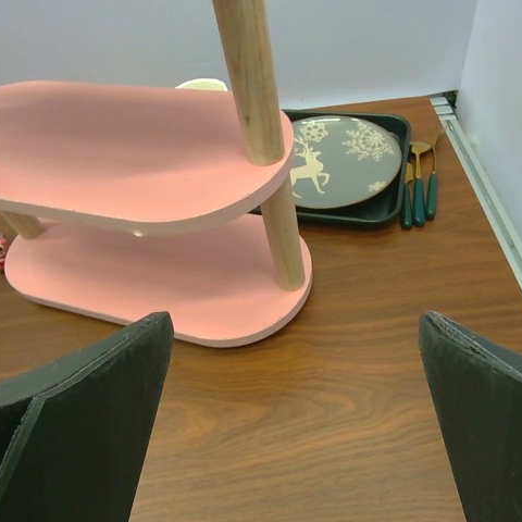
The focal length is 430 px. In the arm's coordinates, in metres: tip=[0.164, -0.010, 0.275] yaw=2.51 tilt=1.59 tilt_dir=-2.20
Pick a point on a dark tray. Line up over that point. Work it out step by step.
Dark tray: at (373, 212)
Spot straight below the gripper: (333, 501)
Error right in the image ~ 0.068 m
Error up in the image ~ 0.326 m
Image right, in the arm's axes = (cos(yaw), sin(yaw)) = (cos(2.51), sin(2.51)) = (-0.807, 0.590)
Image up, in the arm's axes = (-sin(yaw), cos(yaw)) = (-0.590, -0.807)
Move = error right * image right + error up * image up = 0.068 * (-0.807, 0.590) + 0.326 * (-0.590, -0.807) = (-0.247, -0.223) m
Goal = tip + move = (0.164, -0.010) + (-0.247, -0.223) = (-0.083, -0.233) m
Distance to move = sqrt((-0.247)**2 + (-0.223)**2) = 0.333 m
Lined up already (within 0.02 m)? 0.333 >= 0.02, so no
